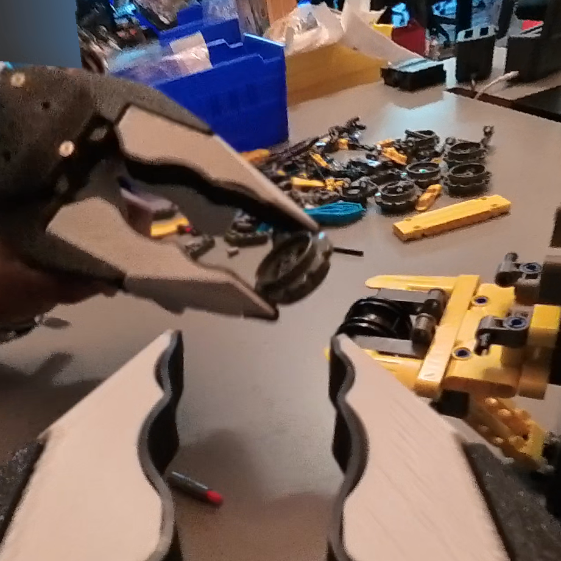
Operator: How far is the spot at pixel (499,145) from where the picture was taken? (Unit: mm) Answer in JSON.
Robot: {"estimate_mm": 541}
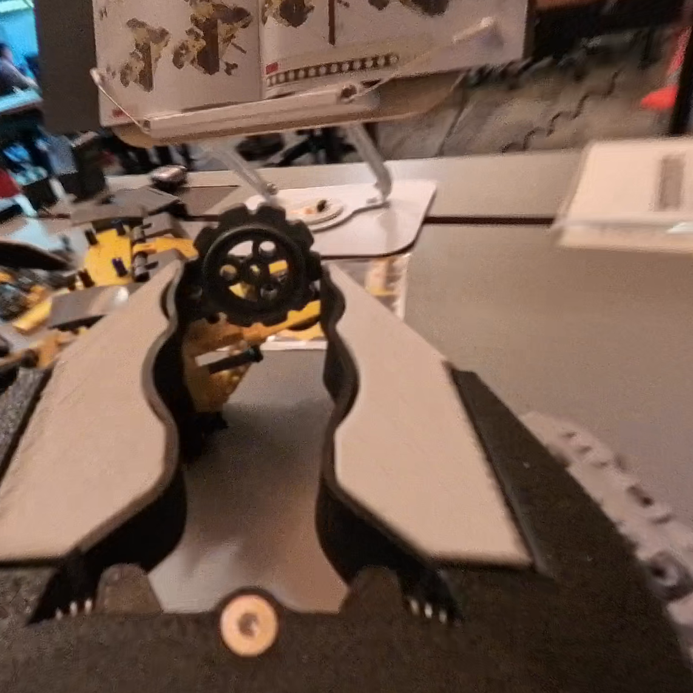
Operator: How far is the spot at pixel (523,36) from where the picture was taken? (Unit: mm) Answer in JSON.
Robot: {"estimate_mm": 302}
